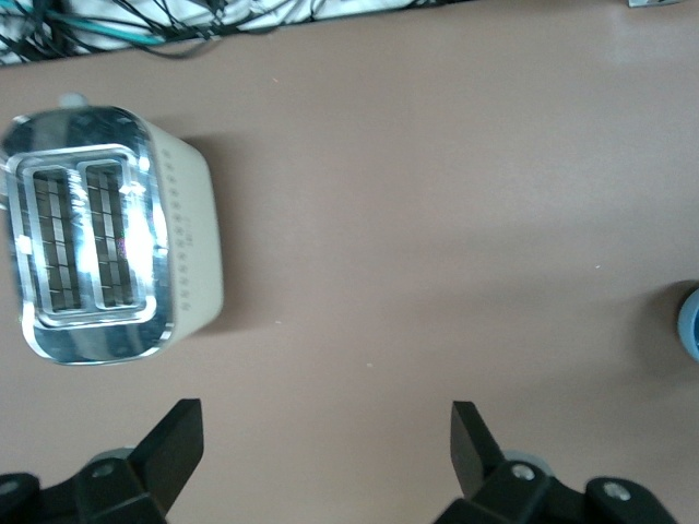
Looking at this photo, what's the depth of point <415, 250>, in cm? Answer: Somewhere near 57.2 centimetres.
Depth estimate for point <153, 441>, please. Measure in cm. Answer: Looks like 12.3 centimetres.
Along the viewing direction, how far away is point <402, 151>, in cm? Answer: 56.4 centimetres or so.
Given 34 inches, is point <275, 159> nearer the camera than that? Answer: Yes
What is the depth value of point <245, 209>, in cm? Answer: Close to 57.2 centimetres.
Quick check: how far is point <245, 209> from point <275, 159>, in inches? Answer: Somewhere around 3.1 inches.
